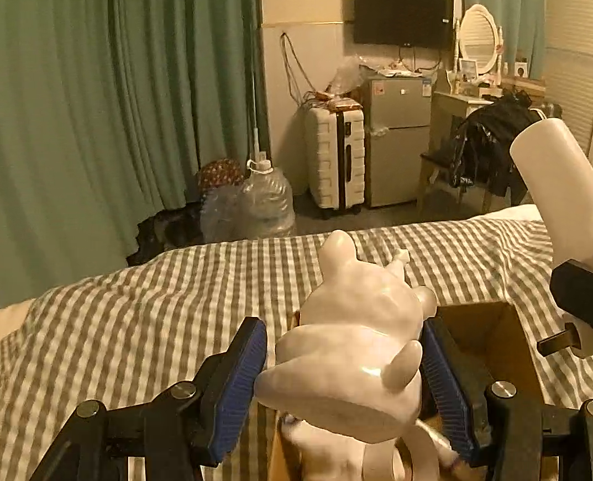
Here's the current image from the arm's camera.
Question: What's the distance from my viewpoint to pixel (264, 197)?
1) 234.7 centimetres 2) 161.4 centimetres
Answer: 2

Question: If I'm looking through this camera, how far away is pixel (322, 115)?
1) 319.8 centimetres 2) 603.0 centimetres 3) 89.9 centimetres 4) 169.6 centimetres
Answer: 4

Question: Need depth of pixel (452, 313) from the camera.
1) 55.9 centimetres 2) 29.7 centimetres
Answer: 2

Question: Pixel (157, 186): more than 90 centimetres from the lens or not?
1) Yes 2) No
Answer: 1

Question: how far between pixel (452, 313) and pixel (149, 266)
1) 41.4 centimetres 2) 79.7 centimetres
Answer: 1

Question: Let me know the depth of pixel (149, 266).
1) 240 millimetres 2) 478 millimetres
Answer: 2

